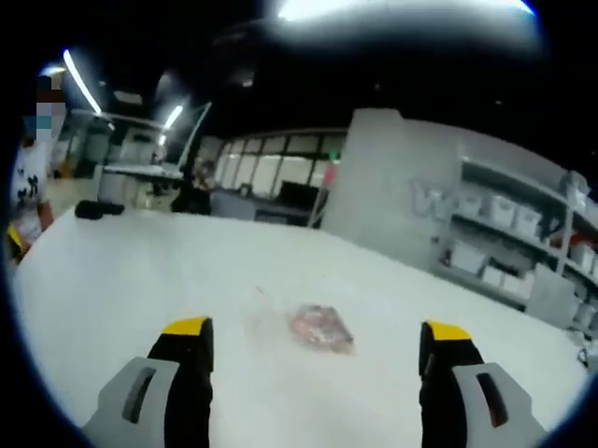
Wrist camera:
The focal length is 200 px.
Input: If you measured from the camera, would the spot at (410, 233) or the spot at (315, 343) be closer?
Output: the spot at (315, 343)
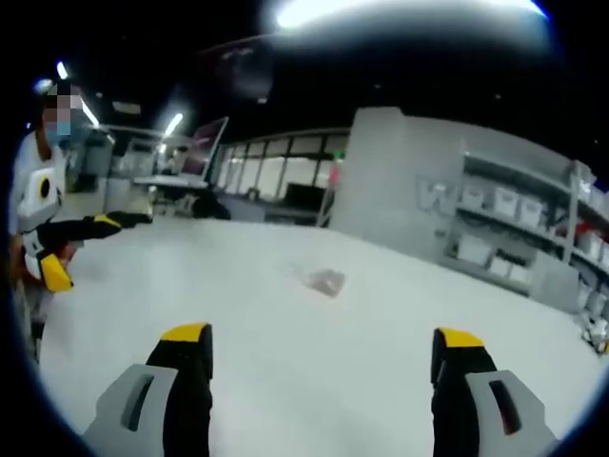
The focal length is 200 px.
Input: If you measured from the camera, would the spot at (234, 290) or the spot at (352, 292) be closer?
Output: the spot at (234, 290)
